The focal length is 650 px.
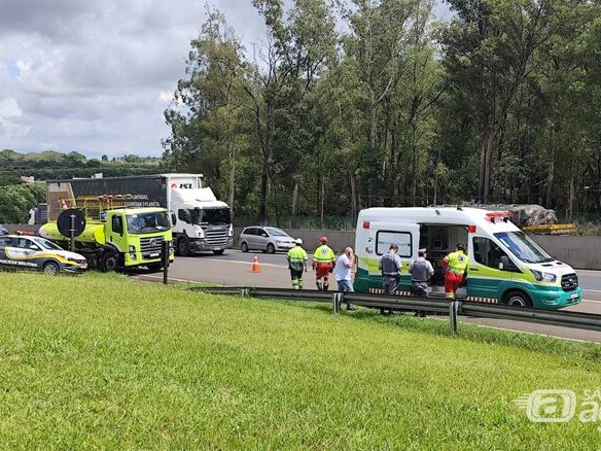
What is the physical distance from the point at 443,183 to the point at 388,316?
44224 millimetres

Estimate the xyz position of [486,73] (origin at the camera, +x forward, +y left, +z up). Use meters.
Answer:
(41.53, -11.82, 9.66)

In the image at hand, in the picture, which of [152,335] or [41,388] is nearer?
[41,388]

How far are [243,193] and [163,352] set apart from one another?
57.9 metres

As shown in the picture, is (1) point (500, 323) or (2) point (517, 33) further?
(2) point (517, 33)

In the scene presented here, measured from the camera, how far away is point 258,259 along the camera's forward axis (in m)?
30.5

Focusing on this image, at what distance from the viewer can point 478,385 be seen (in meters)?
6.86

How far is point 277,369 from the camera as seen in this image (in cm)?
691

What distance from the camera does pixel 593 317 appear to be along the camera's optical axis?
379 inches

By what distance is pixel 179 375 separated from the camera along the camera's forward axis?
20.8ft

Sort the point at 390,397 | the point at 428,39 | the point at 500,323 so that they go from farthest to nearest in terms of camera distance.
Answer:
the point at 428,39 > the point at 500,323 > the point at 390,397

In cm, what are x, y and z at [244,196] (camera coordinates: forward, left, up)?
(6472, 558, 291)

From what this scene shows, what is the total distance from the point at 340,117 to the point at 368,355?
43.2 meters

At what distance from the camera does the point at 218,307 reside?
42.1ft

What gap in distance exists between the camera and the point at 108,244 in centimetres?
2431

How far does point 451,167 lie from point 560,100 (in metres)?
14.3

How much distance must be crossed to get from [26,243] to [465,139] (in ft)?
127

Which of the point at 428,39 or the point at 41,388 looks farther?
the point at 428,39

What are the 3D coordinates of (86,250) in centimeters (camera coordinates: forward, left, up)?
(2474, 812, -96)

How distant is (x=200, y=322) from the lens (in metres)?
10.4

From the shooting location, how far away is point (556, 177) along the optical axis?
170ft

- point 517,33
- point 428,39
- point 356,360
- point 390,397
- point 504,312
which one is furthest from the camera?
point 428,39

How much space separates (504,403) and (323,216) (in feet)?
123
